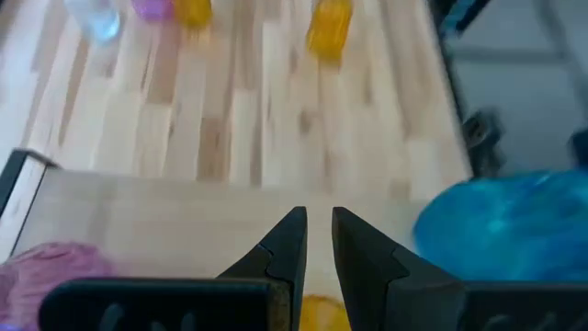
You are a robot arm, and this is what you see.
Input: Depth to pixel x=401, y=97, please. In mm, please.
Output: 491 mm
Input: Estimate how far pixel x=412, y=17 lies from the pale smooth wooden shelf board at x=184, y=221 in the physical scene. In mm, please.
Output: 559 mm
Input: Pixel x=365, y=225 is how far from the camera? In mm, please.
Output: 87 mm
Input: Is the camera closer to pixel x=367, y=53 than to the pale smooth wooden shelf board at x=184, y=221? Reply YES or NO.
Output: NO
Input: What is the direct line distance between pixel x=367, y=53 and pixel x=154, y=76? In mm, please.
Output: 353 mm
